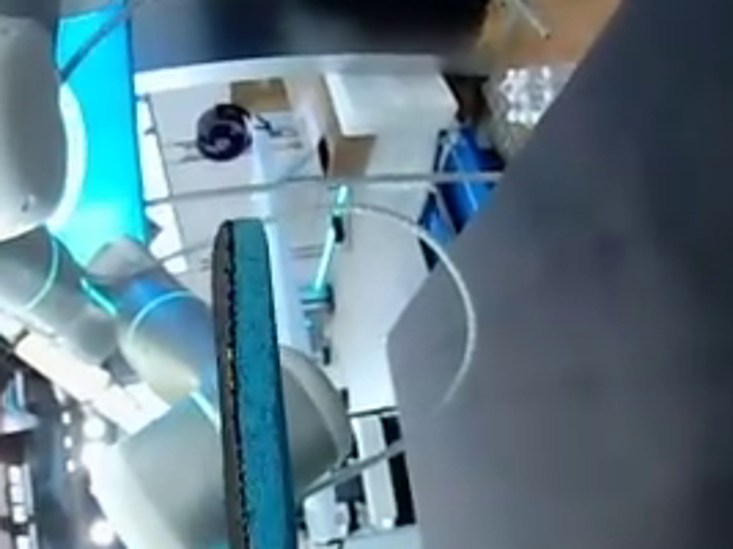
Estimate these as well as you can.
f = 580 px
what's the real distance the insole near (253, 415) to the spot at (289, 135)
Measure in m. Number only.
2.75

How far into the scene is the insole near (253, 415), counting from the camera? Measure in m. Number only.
0.08

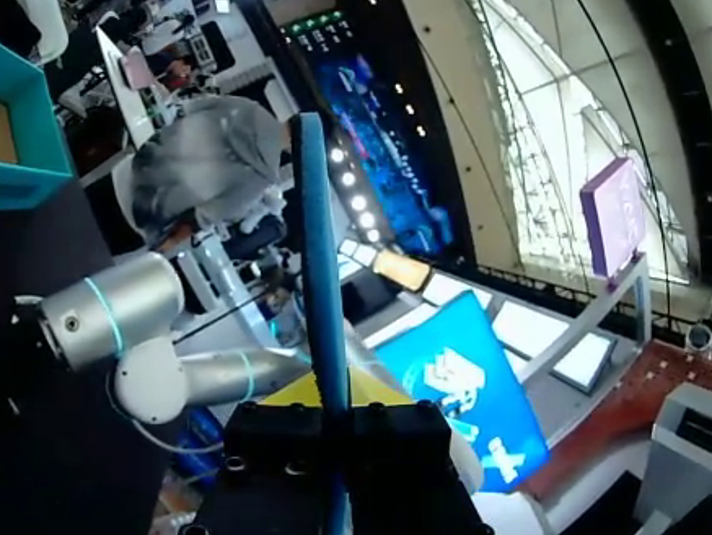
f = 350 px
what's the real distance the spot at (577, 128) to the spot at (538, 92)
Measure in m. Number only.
0.86

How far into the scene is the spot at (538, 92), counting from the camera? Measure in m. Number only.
4.26

